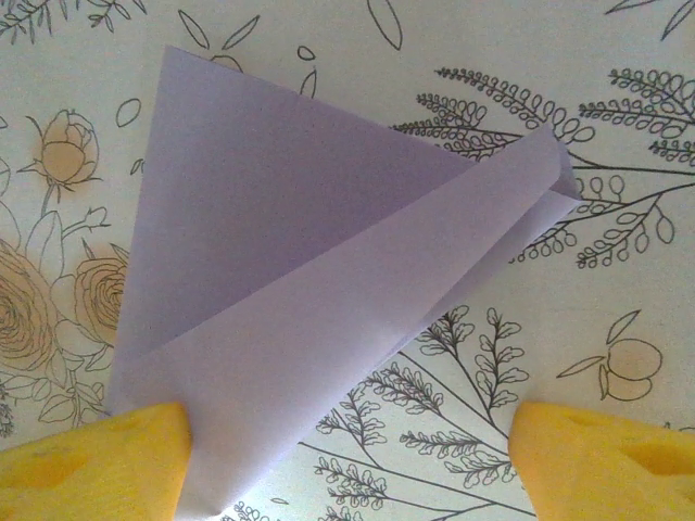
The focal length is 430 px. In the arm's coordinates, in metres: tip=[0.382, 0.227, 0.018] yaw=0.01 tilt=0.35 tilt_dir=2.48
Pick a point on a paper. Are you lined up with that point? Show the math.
Paper: at (288, 266)
Where the gripper would land: (363, 405)
Gap right in the image ≈ -0.016 m
Gap up in the image ≈ 0.034 m
Image right, in the arm's axes = (cos(yaw), sin(yaw)) = (cos(0.01), sin(0.01)) = (1.000, 0.010)
Image up, in the arm's axes = (-sin(yaw), cos(yaw)) = (-0.010, 1.000)
Move = gap right * image right + gap up * image up = -0.016 * (1.000, 0.010) + 0.034 * (-0.010, 1.000) = (-0.016, 0.034) m
New position = tip + move = (0.382, 0.227) + (-0.016, 0.034) = (0.366, 0.261) m
Length of the move = sqrt((-0.016)^2 + 0.034^2) = 0.038 m
Lined up (within 0.02 m)? 0.038 >= 0.02, so no
